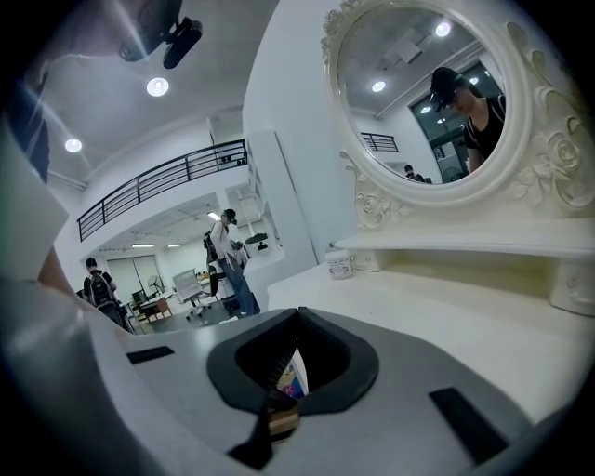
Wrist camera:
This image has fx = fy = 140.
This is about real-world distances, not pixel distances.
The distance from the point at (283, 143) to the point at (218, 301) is 119.7 inches.
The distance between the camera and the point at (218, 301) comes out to 101.6 inches.
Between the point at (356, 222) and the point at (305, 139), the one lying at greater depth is the point at (305, 139).
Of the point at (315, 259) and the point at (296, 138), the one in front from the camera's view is the point at (296, 138).
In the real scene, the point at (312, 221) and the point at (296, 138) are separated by 23.0 inches, point to point.
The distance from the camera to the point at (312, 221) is 39.5 inches.
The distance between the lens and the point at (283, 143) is 40.6 inches.
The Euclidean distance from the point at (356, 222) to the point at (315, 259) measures 25.5 inches.
